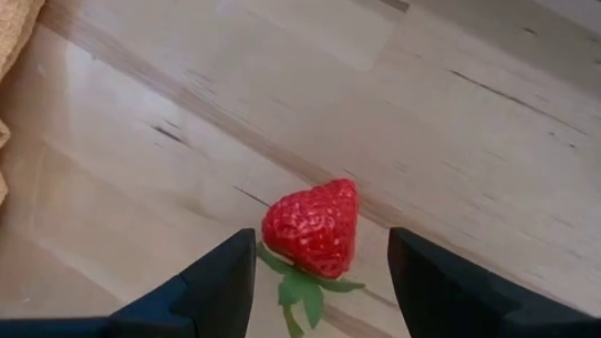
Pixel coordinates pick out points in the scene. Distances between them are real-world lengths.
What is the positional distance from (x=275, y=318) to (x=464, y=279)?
88mm

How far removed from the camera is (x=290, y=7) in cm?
12.7

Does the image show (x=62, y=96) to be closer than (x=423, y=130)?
No

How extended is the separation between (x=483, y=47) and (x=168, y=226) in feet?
0.43

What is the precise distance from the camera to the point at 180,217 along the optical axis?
141 mm

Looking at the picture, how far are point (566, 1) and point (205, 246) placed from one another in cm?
14.7

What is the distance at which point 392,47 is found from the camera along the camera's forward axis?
0.12 meters

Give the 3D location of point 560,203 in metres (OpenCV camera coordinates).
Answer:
(0.085, 0.011, 0.119)

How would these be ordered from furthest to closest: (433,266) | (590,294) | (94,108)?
1. (94,108)
2. (590,294)
3. (433,266)

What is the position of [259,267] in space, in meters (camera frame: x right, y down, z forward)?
(-0.016, 0.038, 0.137)

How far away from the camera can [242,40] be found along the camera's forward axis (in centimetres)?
13.1

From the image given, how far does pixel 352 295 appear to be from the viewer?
5.23 inches

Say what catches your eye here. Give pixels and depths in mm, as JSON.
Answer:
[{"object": "red toy strawberry", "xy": [312, 231], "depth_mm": 112}]

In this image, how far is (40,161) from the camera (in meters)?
0.15

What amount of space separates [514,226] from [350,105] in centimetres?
6.9

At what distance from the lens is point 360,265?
13.1 centimetres

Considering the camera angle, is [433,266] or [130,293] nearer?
[433,266]

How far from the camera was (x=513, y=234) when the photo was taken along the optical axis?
12.2cm
